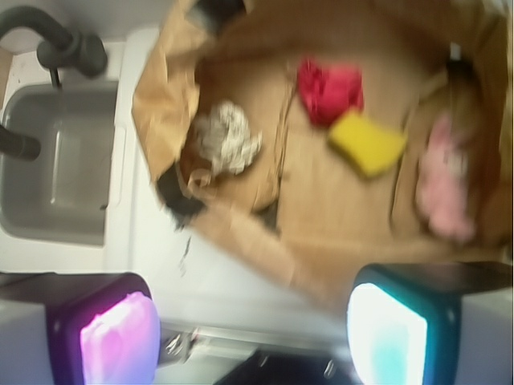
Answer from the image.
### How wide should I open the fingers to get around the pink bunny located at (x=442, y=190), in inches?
1.4 in.

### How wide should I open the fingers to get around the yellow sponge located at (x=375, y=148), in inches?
1.4 in.

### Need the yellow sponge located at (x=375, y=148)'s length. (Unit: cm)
5.9 cm.

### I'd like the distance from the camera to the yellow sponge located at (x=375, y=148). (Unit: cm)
20.8 cm.

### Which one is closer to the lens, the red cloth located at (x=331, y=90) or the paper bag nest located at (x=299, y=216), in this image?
The red cloth.

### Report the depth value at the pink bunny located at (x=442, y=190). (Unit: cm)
20.1 cm.

